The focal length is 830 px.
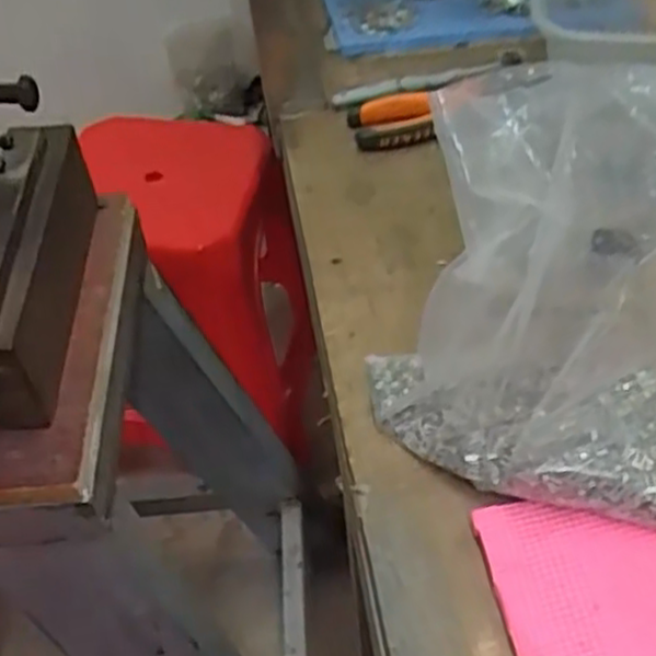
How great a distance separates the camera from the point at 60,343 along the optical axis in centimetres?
63.3

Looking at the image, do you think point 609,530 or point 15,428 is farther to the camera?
point 15,428

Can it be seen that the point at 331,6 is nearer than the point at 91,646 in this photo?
No

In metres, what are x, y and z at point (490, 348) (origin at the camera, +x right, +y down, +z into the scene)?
(0.089, 0.012, 0.453)

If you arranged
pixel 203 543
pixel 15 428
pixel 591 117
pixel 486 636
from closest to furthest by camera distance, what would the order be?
pixel 591 117 → pixel 486 636 → pixel 15 428 → pixel 203 543

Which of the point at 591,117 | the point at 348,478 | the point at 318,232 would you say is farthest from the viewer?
the point at 318,232

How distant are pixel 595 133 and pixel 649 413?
0.155 m

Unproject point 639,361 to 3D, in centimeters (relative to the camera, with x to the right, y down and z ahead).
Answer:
(16.1, 1.8, 42.1)

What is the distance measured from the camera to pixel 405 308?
1.797ft

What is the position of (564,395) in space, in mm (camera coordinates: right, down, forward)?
(119, 34, 412)

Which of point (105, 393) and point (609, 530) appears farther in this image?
point (105, 393)

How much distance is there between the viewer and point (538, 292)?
0.417 meters

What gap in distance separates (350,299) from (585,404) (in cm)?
18.8

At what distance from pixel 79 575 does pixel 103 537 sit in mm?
51

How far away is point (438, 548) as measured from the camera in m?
0.432

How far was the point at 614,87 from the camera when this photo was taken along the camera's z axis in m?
0.351

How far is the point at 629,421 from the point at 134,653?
442 mm

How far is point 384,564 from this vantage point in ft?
1.429

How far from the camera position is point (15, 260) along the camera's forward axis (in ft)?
1.740

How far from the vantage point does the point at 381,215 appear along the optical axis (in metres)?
0.602

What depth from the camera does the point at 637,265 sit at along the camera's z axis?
376 mm

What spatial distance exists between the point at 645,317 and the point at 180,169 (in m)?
0.796

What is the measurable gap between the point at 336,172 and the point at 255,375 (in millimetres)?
595
